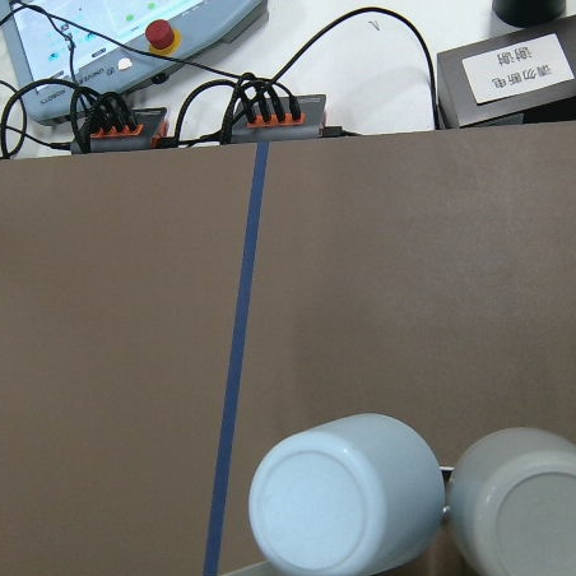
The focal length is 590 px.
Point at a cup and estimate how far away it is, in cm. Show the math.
Location: (345, 497)
Edge pixels: (324, 425), (369, 575)
Span in the image = sqrt((369 - 324)^2 + (575 - 425)^2) = 157 px
Physical span: about 5.8 cm
Distance from the camera = focal length * physical span / span in the image = 590 * 5.8 / 157 = 21.8 cm
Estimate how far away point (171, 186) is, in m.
0.486
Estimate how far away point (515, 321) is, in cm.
39.1
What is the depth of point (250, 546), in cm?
38.0
